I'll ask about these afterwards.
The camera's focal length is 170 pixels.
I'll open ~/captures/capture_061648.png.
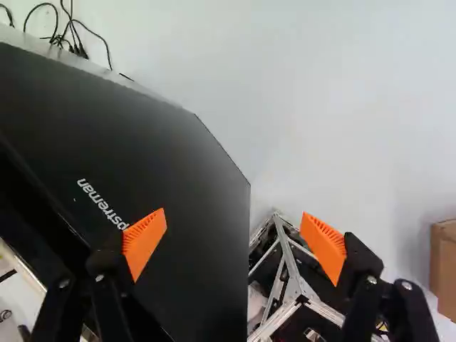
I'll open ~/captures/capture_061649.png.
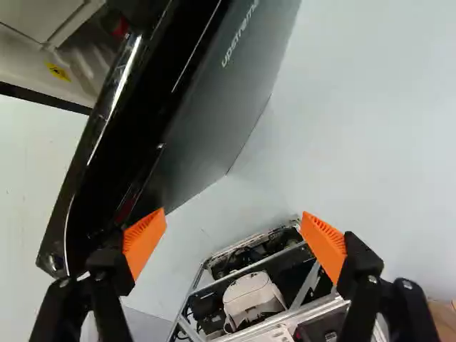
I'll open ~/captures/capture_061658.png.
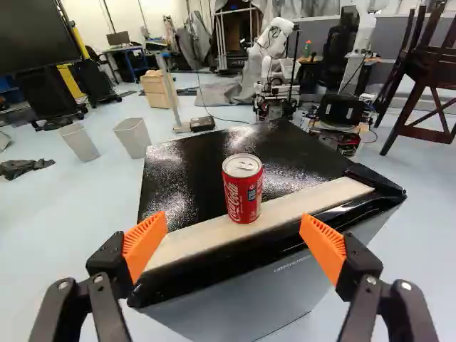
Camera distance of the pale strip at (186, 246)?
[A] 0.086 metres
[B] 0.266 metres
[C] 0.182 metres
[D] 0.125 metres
[B] 0.266 metres
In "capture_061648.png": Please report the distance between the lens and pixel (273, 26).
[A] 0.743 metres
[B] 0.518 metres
[A] 0.743 metres
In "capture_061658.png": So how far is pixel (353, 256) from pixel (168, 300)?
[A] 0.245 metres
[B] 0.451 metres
[A] 0.245 metres
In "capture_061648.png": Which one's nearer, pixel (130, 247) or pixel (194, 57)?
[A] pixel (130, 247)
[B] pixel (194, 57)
[A] pixel (130, 247)
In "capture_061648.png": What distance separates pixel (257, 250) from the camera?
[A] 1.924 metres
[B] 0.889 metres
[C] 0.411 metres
[B] 0.889 metres
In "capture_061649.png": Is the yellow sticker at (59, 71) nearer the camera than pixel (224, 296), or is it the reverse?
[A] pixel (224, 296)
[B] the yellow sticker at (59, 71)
[B] the yellow sticker at (59, 71)
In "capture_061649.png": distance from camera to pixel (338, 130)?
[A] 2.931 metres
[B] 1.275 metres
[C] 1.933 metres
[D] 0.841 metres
[D] 0.841 metres
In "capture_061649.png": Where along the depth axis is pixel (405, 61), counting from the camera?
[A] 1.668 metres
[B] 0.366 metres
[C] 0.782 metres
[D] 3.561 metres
[C] 0.782 metres
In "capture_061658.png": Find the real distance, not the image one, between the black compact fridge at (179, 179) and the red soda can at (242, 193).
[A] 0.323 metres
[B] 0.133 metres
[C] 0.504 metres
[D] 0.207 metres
[D] 0.207 metres
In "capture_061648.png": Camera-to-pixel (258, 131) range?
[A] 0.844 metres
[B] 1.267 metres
[A] 0.844 metres
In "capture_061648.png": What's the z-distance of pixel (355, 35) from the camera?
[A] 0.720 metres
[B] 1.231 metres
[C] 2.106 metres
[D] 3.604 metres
[A] 0.720 metres
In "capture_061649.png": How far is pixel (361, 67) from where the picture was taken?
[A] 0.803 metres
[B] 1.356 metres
[A] 0.803 metres
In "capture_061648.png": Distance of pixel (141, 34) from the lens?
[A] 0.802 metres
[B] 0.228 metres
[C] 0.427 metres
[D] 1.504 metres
[A] 0.802 metres
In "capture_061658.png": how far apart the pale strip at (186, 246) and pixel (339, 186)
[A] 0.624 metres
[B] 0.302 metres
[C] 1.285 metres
[B] 0.302 metres
